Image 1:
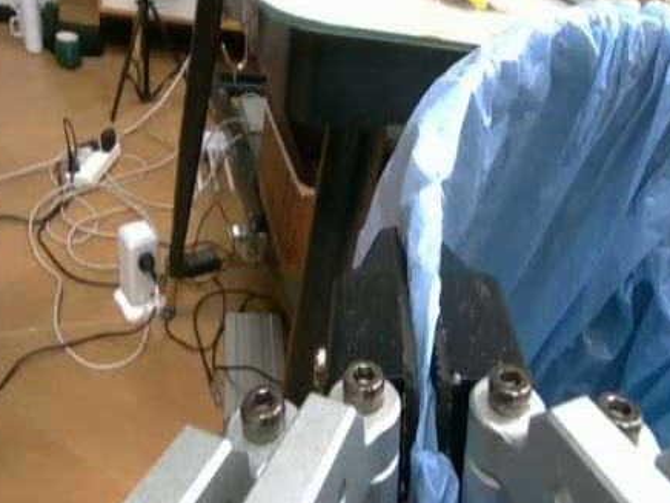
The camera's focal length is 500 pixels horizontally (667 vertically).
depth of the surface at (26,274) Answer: 123.8 centimetres, roughly.
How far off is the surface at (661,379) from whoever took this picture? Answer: Looks like 20.2 centimetres.
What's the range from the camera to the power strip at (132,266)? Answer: Depth: 115.0 centimetres.
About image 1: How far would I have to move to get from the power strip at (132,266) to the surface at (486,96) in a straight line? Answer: My estimate is 113.4 centimetres.
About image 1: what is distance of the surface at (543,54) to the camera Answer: Around 14.4 centimetres.
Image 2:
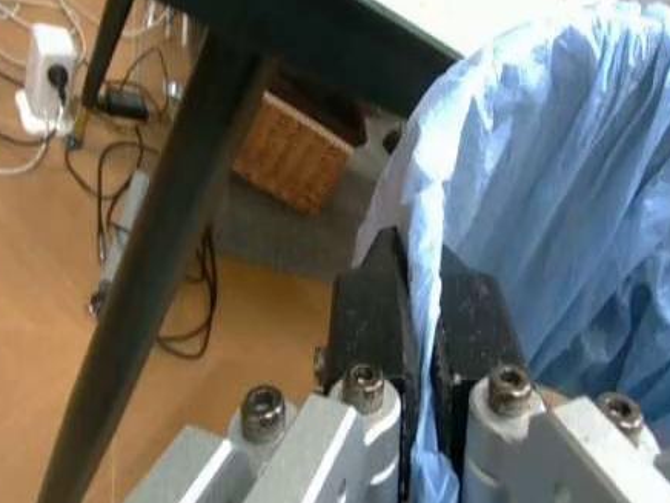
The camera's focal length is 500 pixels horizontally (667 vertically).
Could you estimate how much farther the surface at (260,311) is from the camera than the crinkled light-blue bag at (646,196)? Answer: I'd say 96.7 centimetres.
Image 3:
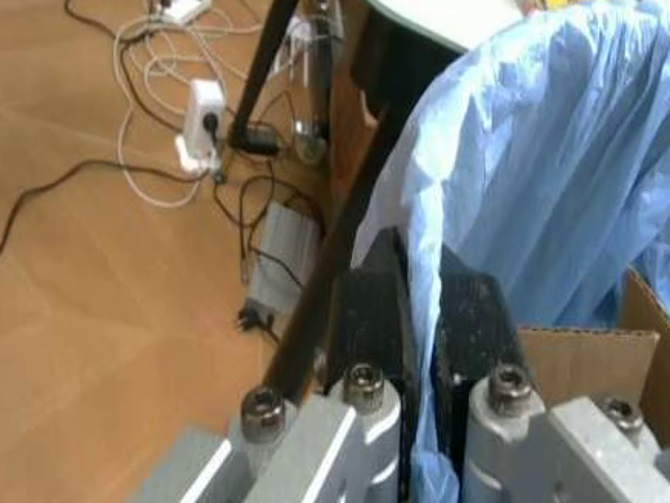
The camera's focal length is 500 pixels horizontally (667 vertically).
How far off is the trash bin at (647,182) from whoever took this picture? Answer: 17.8 centimetres.
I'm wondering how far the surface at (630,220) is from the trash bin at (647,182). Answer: Around 1.2 centimetres, point to point.
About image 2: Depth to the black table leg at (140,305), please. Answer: 39.5 centimetres from the camera.
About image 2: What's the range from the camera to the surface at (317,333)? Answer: I'd estimate 119.9 centimetres.
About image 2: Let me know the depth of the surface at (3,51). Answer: 116.8 centimetres from the camera.
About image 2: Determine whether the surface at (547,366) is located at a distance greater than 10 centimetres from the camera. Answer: Yes.
